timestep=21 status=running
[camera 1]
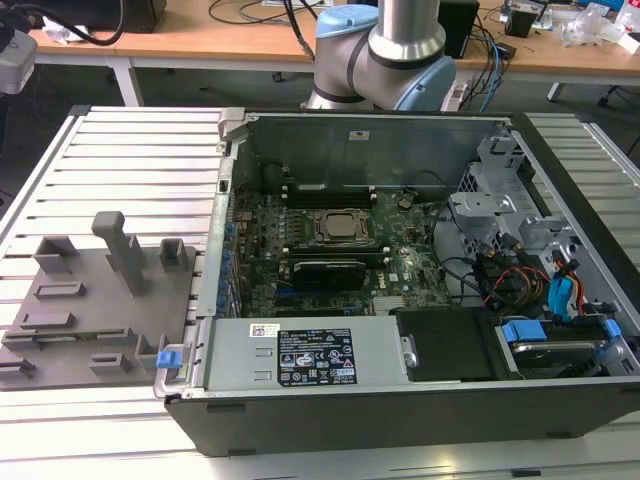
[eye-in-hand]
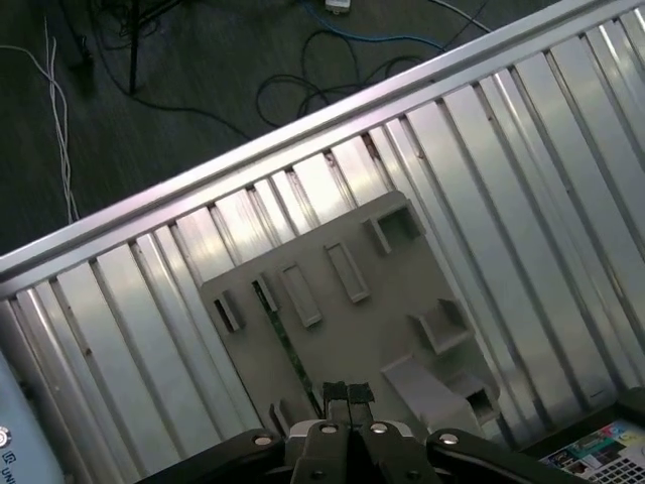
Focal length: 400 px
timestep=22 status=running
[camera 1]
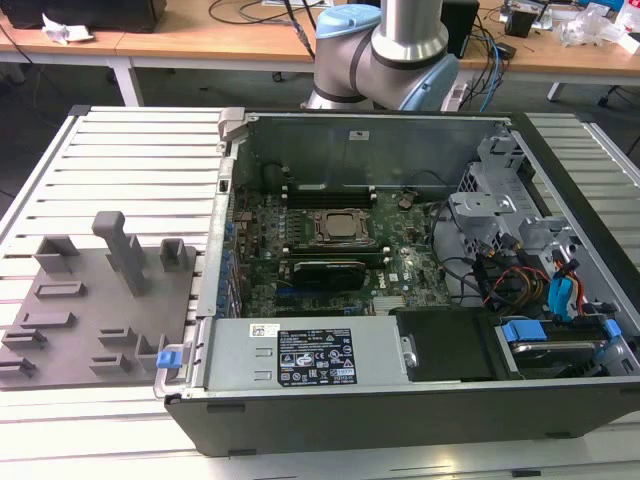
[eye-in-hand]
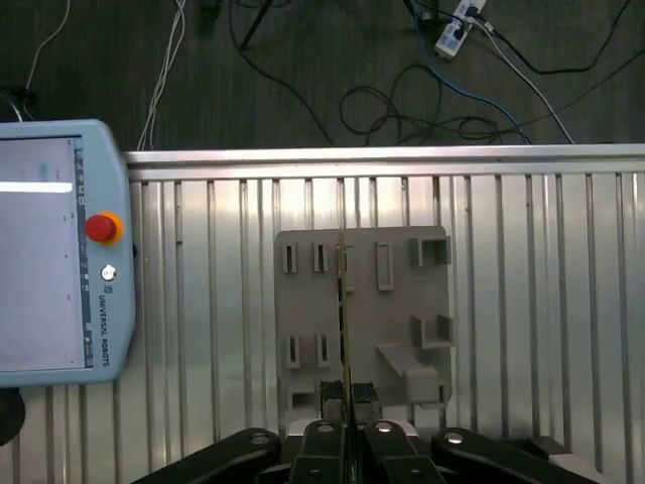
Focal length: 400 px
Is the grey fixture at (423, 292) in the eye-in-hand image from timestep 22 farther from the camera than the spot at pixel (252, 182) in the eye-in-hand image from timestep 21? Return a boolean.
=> true
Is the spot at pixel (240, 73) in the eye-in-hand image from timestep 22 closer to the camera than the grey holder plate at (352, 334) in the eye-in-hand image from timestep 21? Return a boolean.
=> false
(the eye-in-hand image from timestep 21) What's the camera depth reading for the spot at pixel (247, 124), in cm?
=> roughly 120.5 cm
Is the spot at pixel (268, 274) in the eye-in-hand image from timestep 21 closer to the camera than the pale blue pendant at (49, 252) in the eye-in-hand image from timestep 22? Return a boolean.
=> true
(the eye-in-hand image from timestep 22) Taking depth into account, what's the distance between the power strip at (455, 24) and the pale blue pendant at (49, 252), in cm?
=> roughly 137.6 cm
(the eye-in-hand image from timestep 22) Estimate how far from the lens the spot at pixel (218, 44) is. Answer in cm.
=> roughly 132.5 cm
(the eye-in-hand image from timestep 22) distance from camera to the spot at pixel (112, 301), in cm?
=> roughly 44.0 cm
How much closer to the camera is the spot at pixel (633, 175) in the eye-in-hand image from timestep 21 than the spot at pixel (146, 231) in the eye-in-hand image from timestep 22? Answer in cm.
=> 9.9 cm
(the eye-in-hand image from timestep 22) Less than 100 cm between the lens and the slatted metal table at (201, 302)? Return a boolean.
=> true
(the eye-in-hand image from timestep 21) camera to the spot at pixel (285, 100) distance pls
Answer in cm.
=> roughly 121.3 cm
